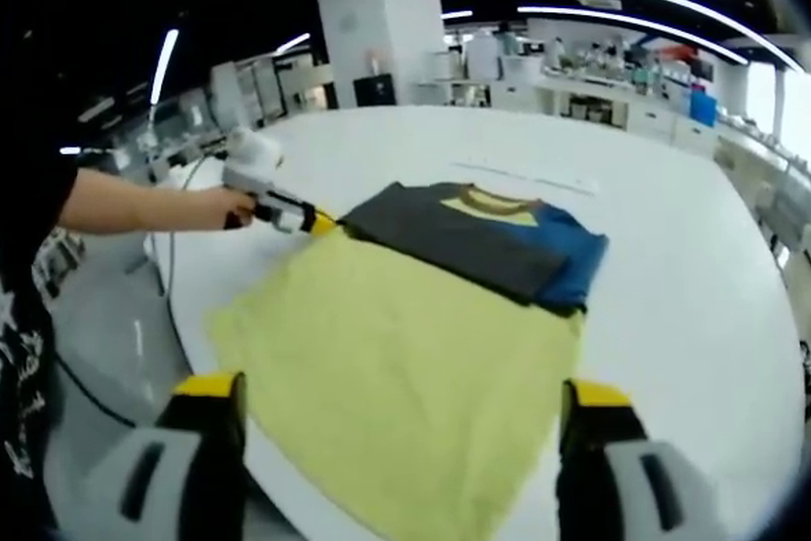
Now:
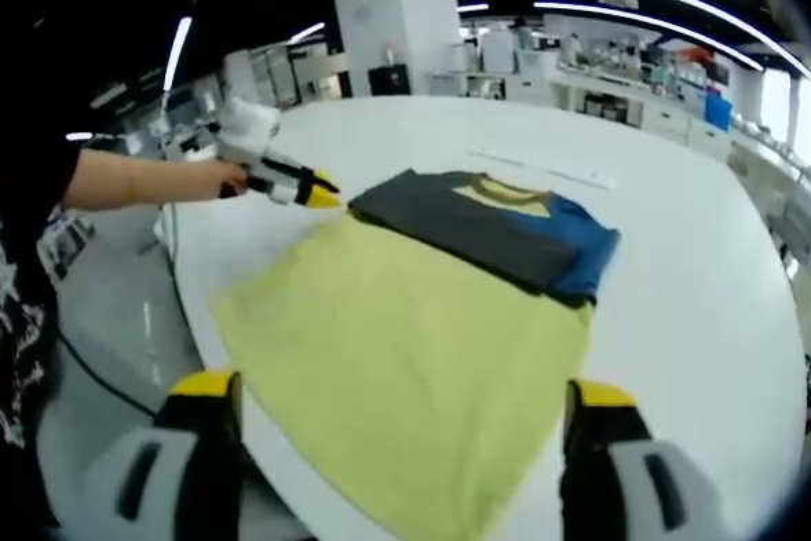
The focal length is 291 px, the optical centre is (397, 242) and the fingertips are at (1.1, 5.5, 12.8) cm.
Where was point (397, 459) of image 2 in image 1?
[392, 470]
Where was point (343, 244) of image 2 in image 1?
[335, 261]
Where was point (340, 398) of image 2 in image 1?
[335, 413]
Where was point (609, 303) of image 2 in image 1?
[600, 309]
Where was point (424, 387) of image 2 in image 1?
[417, 400]
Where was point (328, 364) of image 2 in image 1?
[322, 380]
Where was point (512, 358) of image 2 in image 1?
[504, 369]
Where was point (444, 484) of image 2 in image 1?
[439, 493]
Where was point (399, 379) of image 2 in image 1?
[392, 393]
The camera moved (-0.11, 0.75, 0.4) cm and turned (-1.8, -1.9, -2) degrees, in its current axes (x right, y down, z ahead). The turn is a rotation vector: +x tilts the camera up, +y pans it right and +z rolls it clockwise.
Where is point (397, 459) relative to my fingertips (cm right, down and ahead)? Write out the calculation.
Match in image 1: (392, 470)
Lens distortion: too large to triangulate
Depth by eye ≈ 15.6 cm
Right of the camera ≈ 0.0 cm
Down from the camera ≈ 14.6 cm
Offset = (right, down, depth) - fingertips = (0.0, 14.6, 15.6) - (1.1, 5.5, 12.8) = (-1.1, 9.1, 2.8) cm
Between the fingers? no
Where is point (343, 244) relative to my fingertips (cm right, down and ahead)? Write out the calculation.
Match in image 1: (335, 261)
Lens distortion: small
With the camera's turn undone = (335, 261) rotated by (1.8, 1.9, 2) degrees = (345, 250)
Disparity in y = 250 - 244 = 6 px, too small to triangulate
Depth by eye ≈ 35.6 cm
Right of the camera = (x - centre x) × depth / focal length = (343 - 397) × 35.6 / 291 = -6.6 cm
Down from the camera = (y - centre y) × depth / focal length = (244 - 242) × 35.6 / 291 = 0.2 cm
Offset = (right, down, depth) - fingertips = (-6.6, 0.2, 35.6) - (1.1, 5.5, 12.8) = (-7.7, -5.3, 22.8) cm
Between the fingers? no
